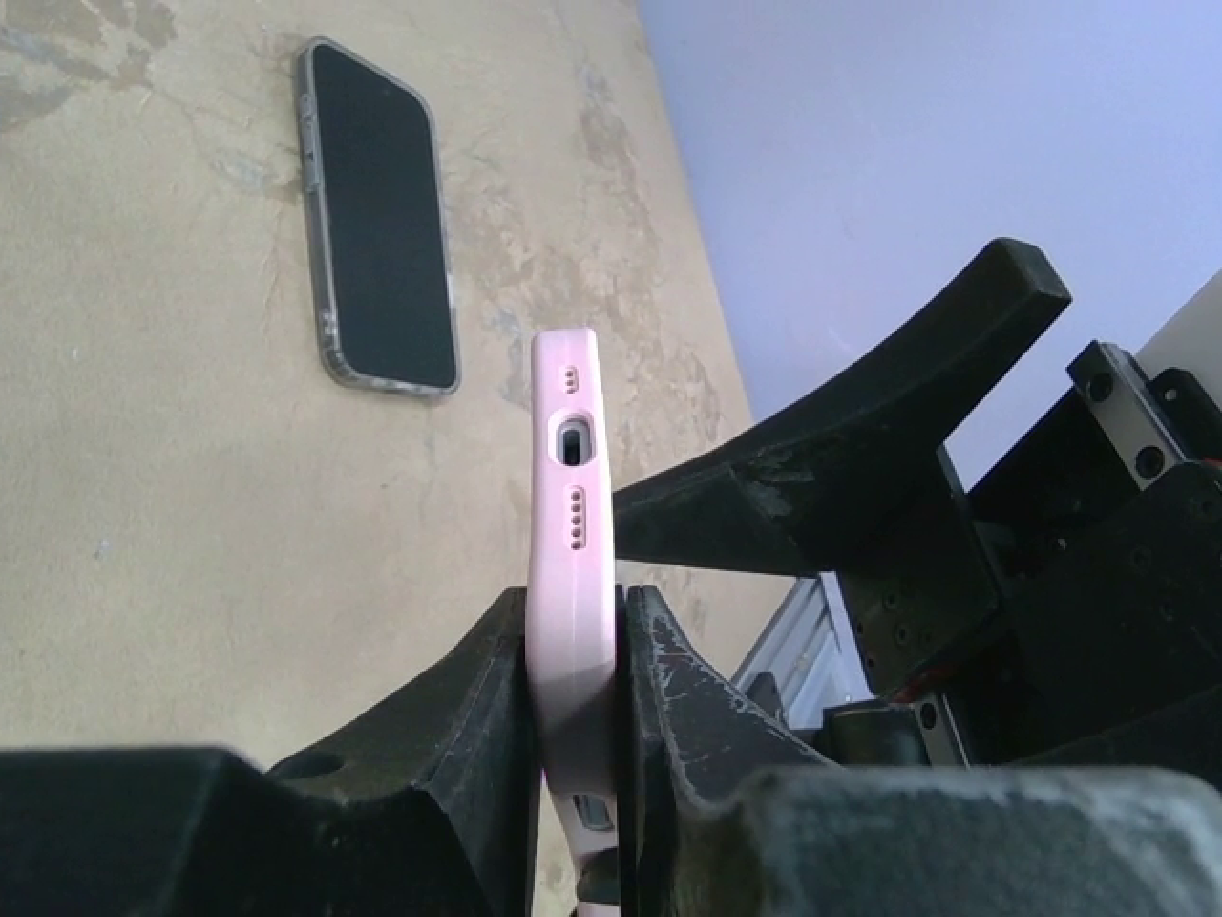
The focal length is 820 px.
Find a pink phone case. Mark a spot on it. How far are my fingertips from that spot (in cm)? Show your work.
Where the fingertips would meet: at (585, 605), depth ≈ 14.8 cm
Pink phone case: at (573, 554), depth ≈ 11.3 cm
Forward = object depth - fingertip depth = 11.3 - 14.8 = -3.5 cm
Right of the fingertips ≈ 0.0 cm
Down from the fingertips ≈ -1.3 cm
Straight-line distance = √(forward² + right² + down²) = √((-3.5)² + 0.0² + (-1.3)²) = 3.7 cm
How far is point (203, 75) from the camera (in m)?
0.300
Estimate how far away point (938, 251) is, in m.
0.685
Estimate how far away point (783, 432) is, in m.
0.188
